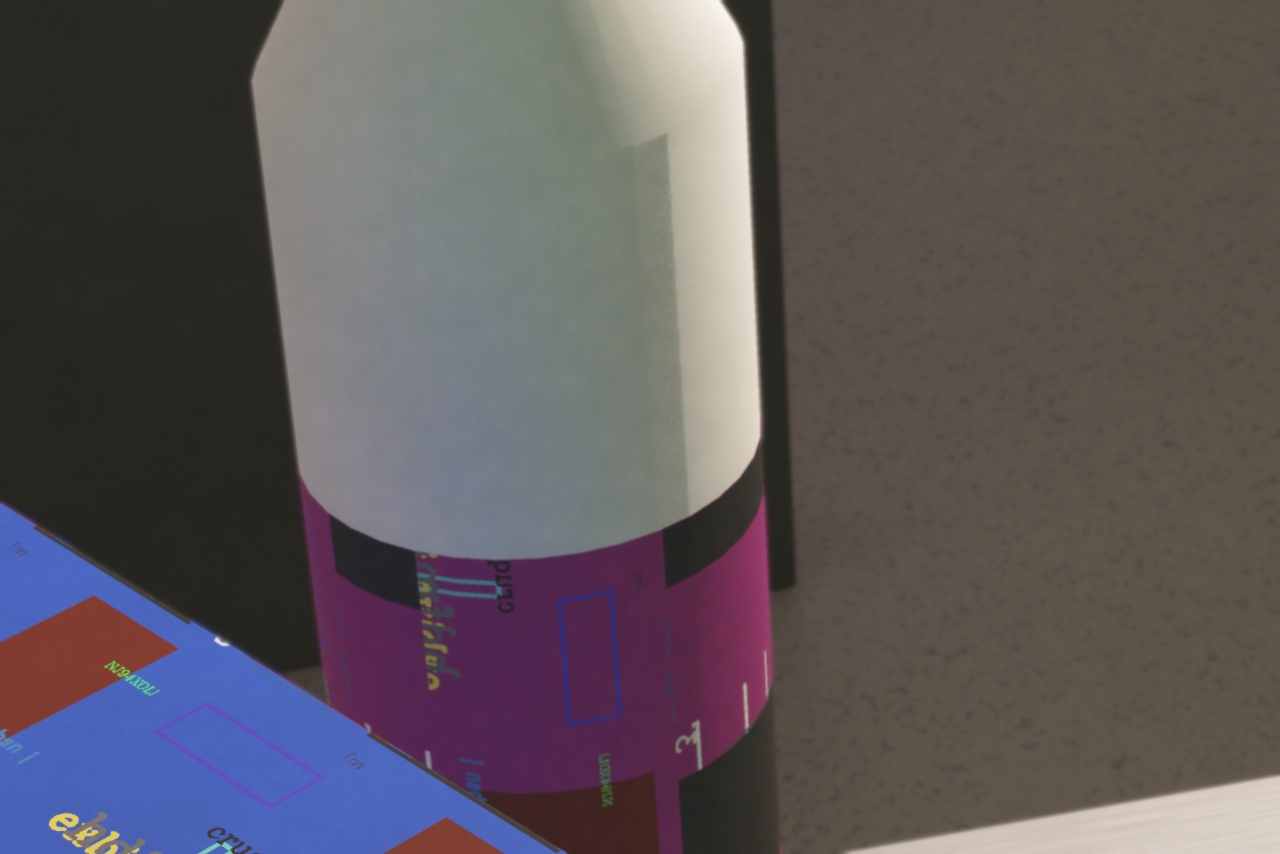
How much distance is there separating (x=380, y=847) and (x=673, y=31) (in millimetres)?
197

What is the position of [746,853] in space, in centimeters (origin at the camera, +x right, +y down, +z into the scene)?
(2.1, 8.3, 71.5)

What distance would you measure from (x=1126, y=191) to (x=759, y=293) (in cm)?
58.0

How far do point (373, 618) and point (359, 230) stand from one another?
83 millimetres

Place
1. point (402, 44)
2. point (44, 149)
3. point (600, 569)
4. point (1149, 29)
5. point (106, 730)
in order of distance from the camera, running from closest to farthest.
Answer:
point (106, 730) < point (402, 44) < point (600, 569) < point (44, 149) < point (1149, 29)

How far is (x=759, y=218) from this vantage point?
6.475 feet

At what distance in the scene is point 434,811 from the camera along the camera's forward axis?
1.603 feet

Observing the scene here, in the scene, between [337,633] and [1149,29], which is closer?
[337,633]

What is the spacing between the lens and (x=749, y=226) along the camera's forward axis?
0.665m

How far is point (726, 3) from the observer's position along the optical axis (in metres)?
1.907

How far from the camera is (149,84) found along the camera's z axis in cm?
186.2

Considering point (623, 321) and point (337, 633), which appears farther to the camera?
point (337, 633)

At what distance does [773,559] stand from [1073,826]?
1250 millimetres

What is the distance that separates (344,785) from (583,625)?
17.3 centimetres

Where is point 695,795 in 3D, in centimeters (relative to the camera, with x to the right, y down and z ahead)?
(1.1, 7.0, 69.5)

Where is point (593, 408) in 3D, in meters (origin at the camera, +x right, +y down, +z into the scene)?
(-0.008, -0.003, 0.643)

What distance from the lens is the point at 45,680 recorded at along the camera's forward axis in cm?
52.1

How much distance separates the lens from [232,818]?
1.607 ft

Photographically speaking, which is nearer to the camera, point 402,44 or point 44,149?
point 402,44

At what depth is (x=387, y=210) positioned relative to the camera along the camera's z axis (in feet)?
2.051

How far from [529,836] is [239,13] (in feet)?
4.619

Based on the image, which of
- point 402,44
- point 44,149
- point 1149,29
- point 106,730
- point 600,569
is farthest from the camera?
point 1149,29

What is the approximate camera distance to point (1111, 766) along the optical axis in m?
1.935
